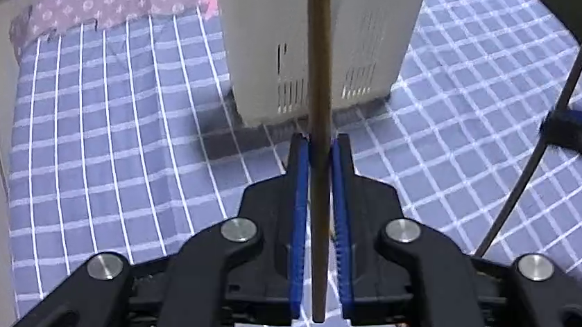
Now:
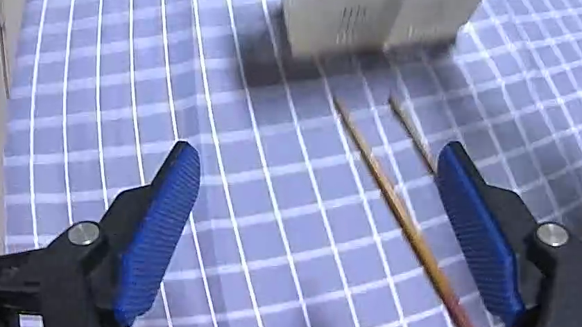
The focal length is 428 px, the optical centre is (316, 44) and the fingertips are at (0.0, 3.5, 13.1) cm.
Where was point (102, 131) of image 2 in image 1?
[90, 204]
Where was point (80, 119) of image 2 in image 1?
[71, 195]
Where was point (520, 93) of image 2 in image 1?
[455, 136]
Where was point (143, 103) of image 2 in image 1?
[123, 178]
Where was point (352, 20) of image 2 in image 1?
[288, 93]
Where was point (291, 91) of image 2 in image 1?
[245, 158]
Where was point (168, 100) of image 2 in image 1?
[143, 174]
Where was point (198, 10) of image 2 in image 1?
[162, 95]
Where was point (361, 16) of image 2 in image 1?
[296, 89]
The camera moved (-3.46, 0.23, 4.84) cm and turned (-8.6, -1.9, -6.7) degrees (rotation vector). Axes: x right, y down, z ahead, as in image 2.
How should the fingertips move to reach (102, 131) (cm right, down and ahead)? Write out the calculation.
In image 1: (90, 204)
Lens distortion: too large to triangulate
Depth: about 25.2 cm
Right of the camera: about -14.1 cm
Down from the camera: about 5.7 cm
From the fingertips = (right, down, depth) - fingertips = (-14.1, 5.7, 25.2) - (0.0, 3.5, 13.1) = (-14.1, 2.2, 12.1) cm
If I closed now, would that point be between the fingertips? no
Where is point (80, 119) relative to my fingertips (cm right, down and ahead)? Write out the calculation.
In image 1: (71, 195)
Lens distortion: too large to triangulate
Depth: about 25.3 cm
Right of the camera: about -15.9 cm
Down from the camera: about 5.1 cm
From the fingertips = (right, down, depth) - fingertips = (-15.9, 5.1, 25.3) - (0.0, 3.5, 13.1) = (-15.9, 1.6, 12.2) cm
If I closed now, would that point be between the fingertips? no
